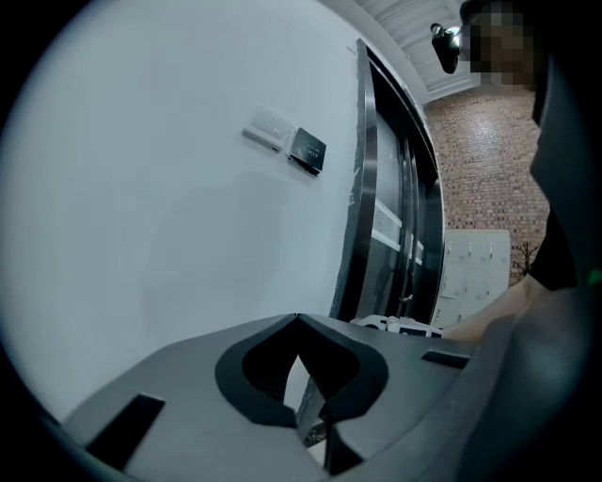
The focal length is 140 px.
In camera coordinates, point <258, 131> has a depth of 9.2 in.
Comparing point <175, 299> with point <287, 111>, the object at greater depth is point <287, 111>.
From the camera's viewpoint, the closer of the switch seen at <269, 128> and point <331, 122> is the switch seen at <269, 128>.
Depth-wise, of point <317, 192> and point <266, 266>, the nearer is point <266, 266>.
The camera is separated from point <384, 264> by 32.4 in.
